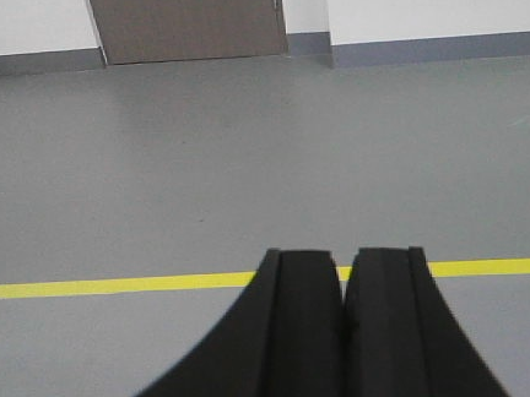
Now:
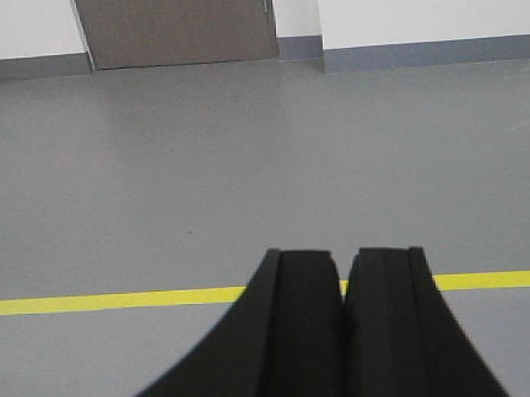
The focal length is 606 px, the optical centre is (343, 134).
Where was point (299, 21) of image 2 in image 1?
[308, 18]
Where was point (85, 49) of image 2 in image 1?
[98, 44]
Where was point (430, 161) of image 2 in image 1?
[434, 153]
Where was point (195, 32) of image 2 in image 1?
[206, 28]
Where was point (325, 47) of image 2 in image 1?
[333, 43]
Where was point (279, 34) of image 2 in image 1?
[288, 31]
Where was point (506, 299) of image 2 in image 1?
[506, 285]
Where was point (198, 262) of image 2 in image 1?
[207, 249]
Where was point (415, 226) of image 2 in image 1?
[419, 215]
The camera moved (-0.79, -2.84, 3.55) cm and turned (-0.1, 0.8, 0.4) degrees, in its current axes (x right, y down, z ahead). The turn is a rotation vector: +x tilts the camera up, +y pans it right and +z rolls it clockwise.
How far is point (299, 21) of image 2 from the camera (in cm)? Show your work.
Same point in image 1: (308, 18)
Lens distortion: small
Without the rotation = (308, 18) rotated by (0.1, -0.8, -0.4) degrees = (299, 17)
Disparity in y = 17 - 21 = -4 px, too small to triangulate
Depth by eye ≈ 281.5 cm
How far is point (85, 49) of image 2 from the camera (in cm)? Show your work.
Same point in image 1: (98, 44)
Lens distortion: small
Without the rotation = (98, 44) rotated by (0.1, -0.8, -0.4) degrees = (87, 44)
Disparity in y = 44 - 49 = -5 px, too small to triangulate
Depth by eye ≈ 291.0 cm
